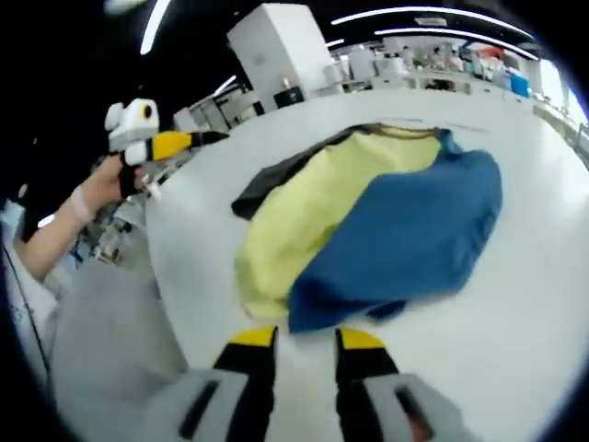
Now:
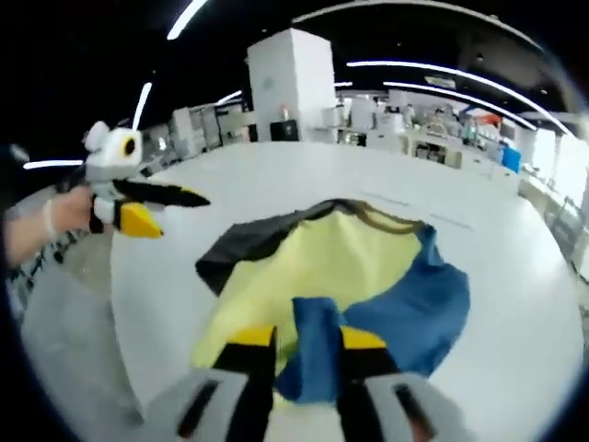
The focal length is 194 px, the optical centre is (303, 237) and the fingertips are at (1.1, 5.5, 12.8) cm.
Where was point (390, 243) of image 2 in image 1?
[411, 146]
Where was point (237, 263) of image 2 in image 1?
[269, 192]
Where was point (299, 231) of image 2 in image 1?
[323, 153]
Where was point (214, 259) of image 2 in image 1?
[248, 196]
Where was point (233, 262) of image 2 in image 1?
[265, 193]
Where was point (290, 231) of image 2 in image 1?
[314, 155]
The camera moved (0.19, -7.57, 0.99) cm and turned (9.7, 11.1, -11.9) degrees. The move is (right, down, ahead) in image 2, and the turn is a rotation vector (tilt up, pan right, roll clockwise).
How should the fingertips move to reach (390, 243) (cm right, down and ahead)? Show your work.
In image 1: (411, 146)
Lens distortion: too large to triangulate
Depth by eye ≈ 28.7 cm
Right of the camera ≈ 13.9 cm
Down from the camera ≈ 1.0 cm
From the fingertips = (right, down, depth) − fingertips = (13.9, 1.0, 28.7) − (1.1, 5.5, 12.8) = (12.8, -4.5, 15.9) cm
Is that point where the fingertips would close? no
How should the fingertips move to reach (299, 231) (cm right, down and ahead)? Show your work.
In image 1: (323, 153)
Lens distortion: too large to triangulate
Depth by eye ≈ 32.0 cm
Right of the camera = (x − centre x) × depth / focal length = (299 − 303) × 32.0 / 194 = -0.7 cm
Down from the camera = (y − centre y) × depth / focal length = (231 − 237) × 32.0 / 194 = -1.0 cm
From the fingertips = (right, down, depth) − fingertips = (-0.7, -1.0, 32.0) − (1.1, 5.5, 12.8) = (-1.8, -6.5, 19.2) cm
Is that point where the fingertips would close? no
